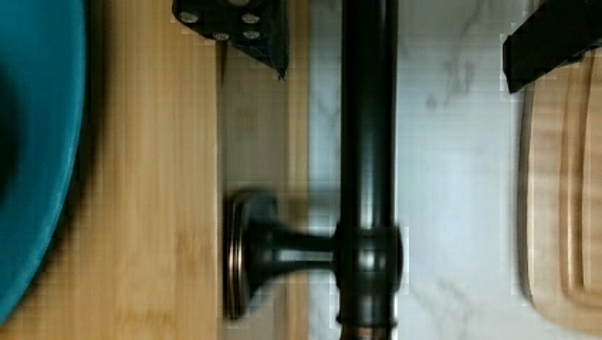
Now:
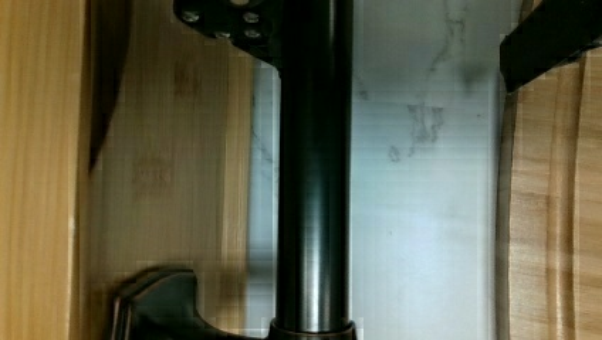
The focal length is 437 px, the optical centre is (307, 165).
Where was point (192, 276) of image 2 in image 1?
[273, 197]
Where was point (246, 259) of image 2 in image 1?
[307, 191]
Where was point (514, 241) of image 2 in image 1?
[533, 171]
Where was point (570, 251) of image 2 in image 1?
[580, 178]
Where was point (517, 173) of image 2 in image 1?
[536, 115]
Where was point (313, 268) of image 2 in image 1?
[367, 184]
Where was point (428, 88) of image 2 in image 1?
[461, 45]
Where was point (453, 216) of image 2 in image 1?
[482, 153]
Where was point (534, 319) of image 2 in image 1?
[548, 234]
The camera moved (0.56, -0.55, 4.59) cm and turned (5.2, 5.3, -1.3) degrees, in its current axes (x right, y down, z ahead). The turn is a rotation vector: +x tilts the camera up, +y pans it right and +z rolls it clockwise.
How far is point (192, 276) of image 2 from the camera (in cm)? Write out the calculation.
In image 1: (273, 197)
Lens distortion: small
With the camera's turn undone = (273, 197) rotated by (-5.2, -5.3, 1.3) degrees = (230, 237)
Shift in y = 237 - 276 = -39 px
Pixels from centre = 237 - 165 = 72 px
Depth = (focal length × move down - pixels from centre × move ahead) / shift = (437 × (-0.55) - 72 × 4.59) / (-39) = (-240.35 - 330.48) / (-39) = -570.83 / (-39) = 14.6 cm
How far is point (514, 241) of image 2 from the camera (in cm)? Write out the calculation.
In image 1: (533, 171)
Lens distortion: small
With the camera's turn undone = (533, 171) rotated by (-5.2, -5.3, 1.3) degrees = (484, 214)
Shift in x = 484 - 514 = -30 px
Pixels from centre = 484 - 307 = 177 px
Depth = (focal length × move right - pixels from centre × move ahead) / shift = (437 × 0.56 - 177 × 4.59) / (-30) = (244.72 - 812.43) / (-30) = -567.71 / (-30) = 18.9 cm
